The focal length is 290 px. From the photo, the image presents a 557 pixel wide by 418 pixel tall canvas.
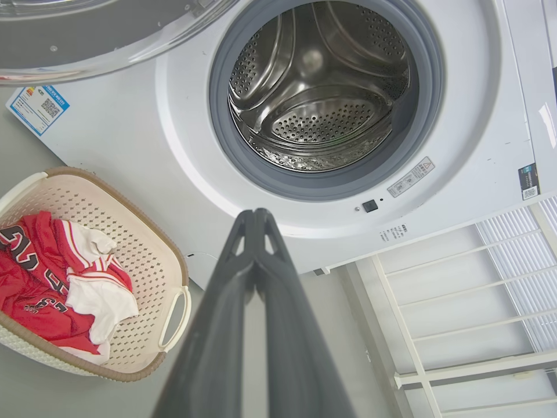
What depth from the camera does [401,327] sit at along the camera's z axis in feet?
5.604

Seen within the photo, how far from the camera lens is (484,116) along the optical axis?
41.3 cm

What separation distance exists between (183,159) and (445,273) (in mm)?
1695

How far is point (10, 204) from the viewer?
32.2cm

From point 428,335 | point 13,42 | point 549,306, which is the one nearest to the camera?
point 13,42

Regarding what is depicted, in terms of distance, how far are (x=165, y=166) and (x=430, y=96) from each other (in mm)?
438

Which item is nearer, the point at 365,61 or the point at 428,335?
the point at 365,61

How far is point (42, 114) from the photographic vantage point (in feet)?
1.509

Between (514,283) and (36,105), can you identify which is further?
(514,283)

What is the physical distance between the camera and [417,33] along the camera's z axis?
1.207ft

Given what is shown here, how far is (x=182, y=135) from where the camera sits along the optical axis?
48.1 centimetres

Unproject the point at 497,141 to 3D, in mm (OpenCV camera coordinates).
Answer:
(324, -99, 430)

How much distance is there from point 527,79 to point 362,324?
62.86 inches

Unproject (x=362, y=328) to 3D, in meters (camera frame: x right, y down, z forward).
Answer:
(0.489, 0.699, 1.715)

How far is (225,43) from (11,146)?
1.421ft

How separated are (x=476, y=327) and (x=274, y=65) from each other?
5.389 ft

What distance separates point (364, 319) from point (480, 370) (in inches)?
23.38

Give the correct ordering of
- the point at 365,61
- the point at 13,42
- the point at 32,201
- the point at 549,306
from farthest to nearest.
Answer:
the point at 549,306 > the point at 365,61 > the point at 32,201 > the point at 13,42

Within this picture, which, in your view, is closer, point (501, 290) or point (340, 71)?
point (340, 71)

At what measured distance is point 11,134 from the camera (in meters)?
0.476

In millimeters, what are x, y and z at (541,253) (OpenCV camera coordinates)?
(1283, 218, 1429)

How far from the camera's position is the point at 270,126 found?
33.36 inches

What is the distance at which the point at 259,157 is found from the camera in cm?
51.7
